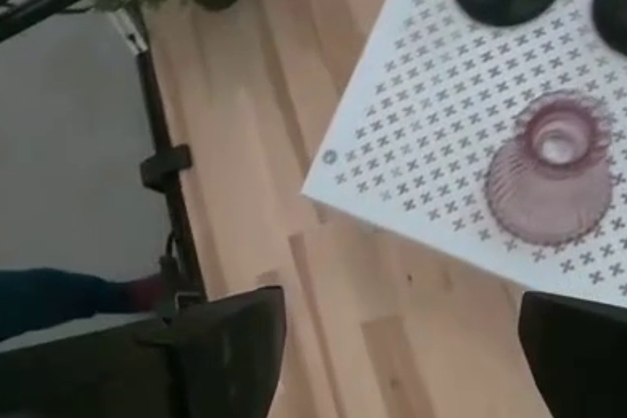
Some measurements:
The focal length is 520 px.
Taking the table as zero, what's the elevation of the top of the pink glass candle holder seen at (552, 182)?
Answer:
Approx. 24.6 centimeters.
